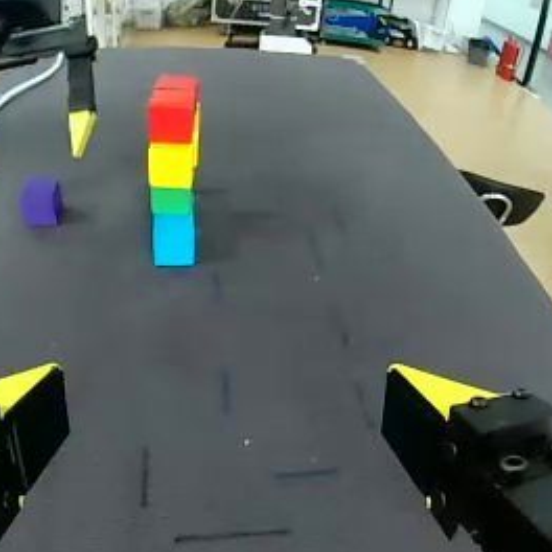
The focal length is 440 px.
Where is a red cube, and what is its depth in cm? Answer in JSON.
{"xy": [170, 105], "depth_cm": 29.0}
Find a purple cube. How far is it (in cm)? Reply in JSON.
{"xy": [40, 201], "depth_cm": 34.4}
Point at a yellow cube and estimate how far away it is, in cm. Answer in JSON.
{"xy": [170, 159], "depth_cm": 30.3}
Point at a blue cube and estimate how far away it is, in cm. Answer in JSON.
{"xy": [174, 231], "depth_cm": 32.3}
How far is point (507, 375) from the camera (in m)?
0.263
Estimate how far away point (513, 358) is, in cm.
27.4
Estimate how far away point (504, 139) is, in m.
2.675
